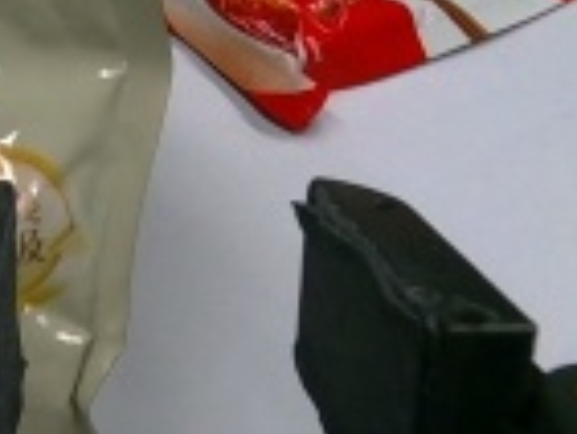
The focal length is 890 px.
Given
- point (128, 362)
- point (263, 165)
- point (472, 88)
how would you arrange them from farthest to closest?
point (472, 88)
point (263, 165)
point (128, 362)

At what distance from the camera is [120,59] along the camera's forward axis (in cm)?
15.1

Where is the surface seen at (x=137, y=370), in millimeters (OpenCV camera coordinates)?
(-34, 35, 200)

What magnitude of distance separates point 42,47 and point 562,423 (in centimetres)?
11.0

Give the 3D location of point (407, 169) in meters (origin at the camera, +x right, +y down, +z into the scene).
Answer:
(0.030, -0.013, 0.253)

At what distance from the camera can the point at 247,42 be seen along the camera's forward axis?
0.261m

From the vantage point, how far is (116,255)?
0.496ft

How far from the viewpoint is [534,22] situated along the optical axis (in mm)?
304

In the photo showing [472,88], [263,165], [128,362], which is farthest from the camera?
[472,88]

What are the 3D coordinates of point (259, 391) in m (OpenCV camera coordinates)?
(-0.007, 0.038, 0.201)

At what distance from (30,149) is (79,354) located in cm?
3.7

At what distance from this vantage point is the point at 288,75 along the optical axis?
0.833ft

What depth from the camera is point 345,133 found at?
0.854 feet

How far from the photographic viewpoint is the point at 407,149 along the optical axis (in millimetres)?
258

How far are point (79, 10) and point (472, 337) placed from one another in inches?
3.87

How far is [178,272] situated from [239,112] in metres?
0.062

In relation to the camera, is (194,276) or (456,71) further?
(456,71)

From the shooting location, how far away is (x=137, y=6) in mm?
147

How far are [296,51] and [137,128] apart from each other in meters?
0.116

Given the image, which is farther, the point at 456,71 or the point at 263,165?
the point at 456,71

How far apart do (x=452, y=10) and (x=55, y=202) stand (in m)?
0.178

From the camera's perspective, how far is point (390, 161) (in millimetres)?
255
